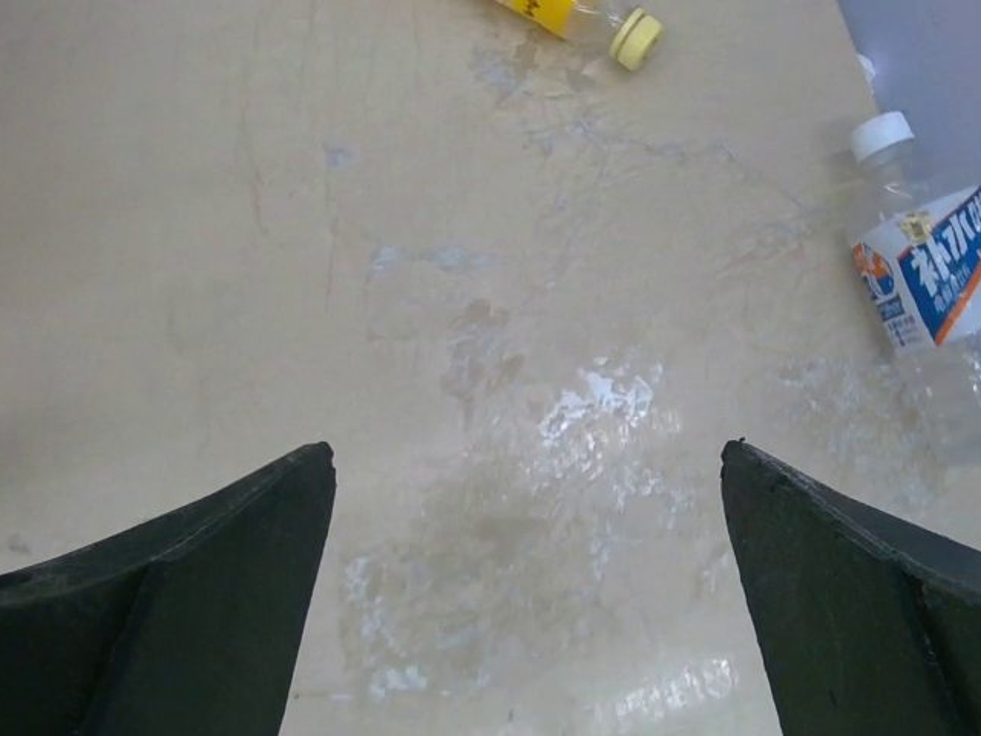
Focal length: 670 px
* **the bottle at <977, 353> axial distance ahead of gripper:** 6.1 inches.
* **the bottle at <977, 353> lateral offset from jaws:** Right by 8.9 inches.
